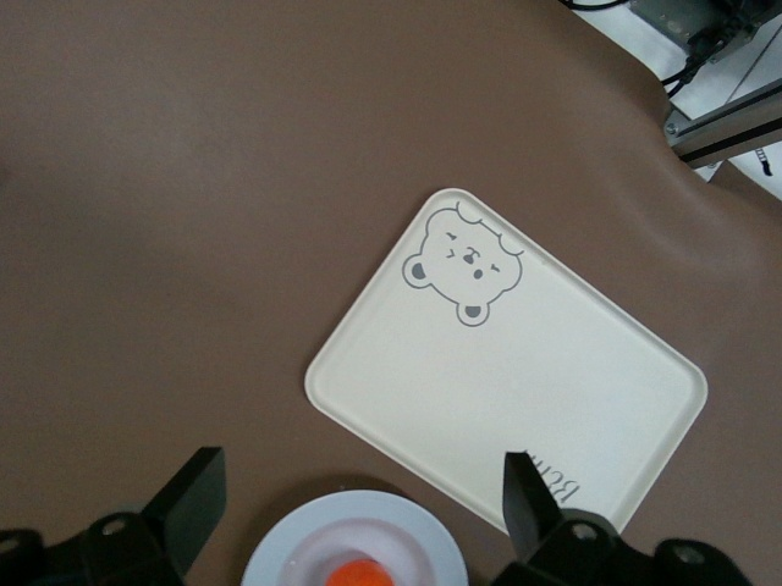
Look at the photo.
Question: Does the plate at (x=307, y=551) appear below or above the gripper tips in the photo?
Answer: Below.

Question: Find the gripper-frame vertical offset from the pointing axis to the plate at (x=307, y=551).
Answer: 21.1 centimeters down.

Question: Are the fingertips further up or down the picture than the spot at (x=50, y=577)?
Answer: Up.

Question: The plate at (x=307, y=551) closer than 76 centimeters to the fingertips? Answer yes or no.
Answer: Yes.

